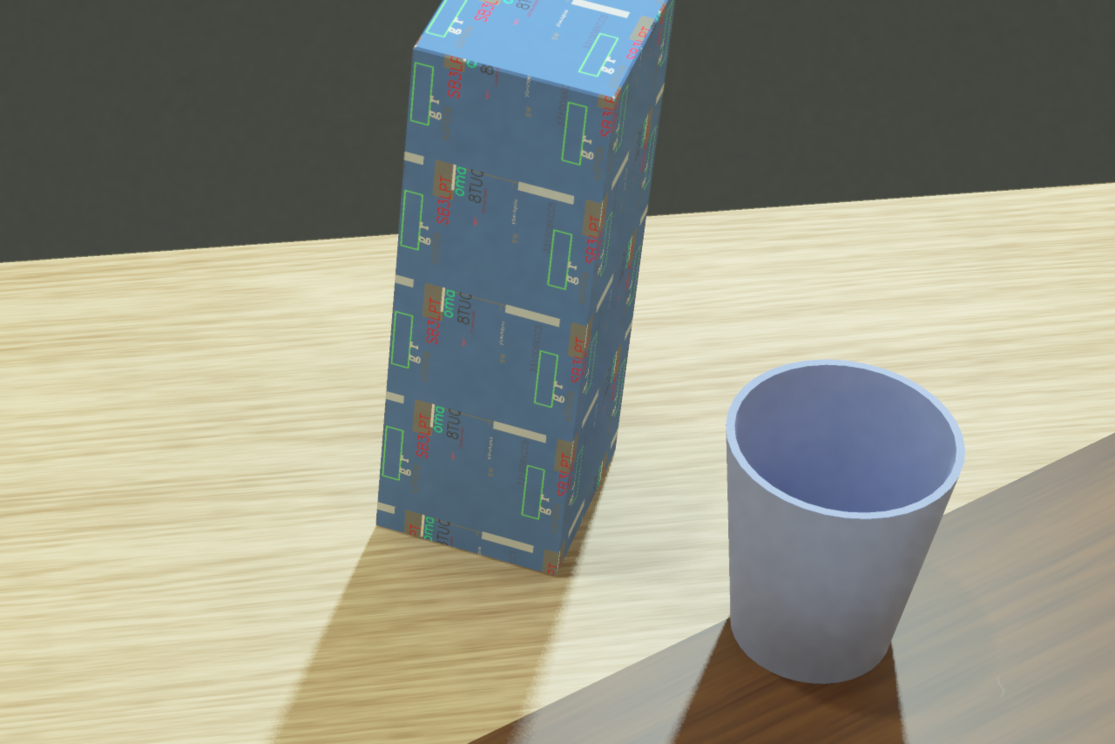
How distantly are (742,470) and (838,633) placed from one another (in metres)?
0.075

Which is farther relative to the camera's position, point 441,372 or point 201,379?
point 201,379

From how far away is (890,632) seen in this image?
1305 millimetres

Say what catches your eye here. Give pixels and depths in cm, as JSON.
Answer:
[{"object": "box", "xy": [517, 267], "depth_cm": 125.5}]

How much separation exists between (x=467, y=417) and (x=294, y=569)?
87 millimetres

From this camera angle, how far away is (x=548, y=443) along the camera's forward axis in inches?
51.15

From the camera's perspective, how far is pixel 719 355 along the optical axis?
4.732 ft

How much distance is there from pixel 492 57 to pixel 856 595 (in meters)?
0.227

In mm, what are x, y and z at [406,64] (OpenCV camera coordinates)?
(-124, -252, 3032)

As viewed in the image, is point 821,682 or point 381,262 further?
point 381,262

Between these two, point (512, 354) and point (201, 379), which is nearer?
point (512, 354)

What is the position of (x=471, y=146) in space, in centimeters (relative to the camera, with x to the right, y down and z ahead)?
(-2.9, -7.5, 123.0)

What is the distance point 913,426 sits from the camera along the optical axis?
1299mm

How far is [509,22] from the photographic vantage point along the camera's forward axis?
122.8cm

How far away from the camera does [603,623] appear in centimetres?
132.2

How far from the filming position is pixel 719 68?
306.8 cm

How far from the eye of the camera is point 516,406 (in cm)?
129.4

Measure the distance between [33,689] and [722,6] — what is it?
76.39 inches
